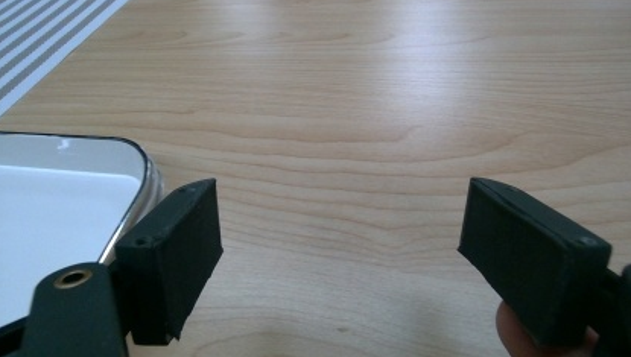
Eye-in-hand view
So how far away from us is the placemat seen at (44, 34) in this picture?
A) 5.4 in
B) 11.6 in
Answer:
B
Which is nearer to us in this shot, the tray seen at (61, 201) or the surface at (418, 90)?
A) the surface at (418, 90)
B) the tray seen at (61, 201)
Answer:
B
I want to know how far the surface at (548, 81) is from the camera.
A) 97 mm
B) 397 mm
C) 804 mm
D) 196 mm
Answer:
D
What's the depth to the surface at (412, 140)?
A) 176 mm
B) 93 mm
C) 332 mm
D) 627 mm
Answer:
A
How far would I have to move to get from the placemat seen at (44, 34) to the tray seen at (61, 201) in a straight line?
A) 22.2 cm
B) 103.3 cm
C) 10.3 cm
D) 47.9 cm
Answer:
A
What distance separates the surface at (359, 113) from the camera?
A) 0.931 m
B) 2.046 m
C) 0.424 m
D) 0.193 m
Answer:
D
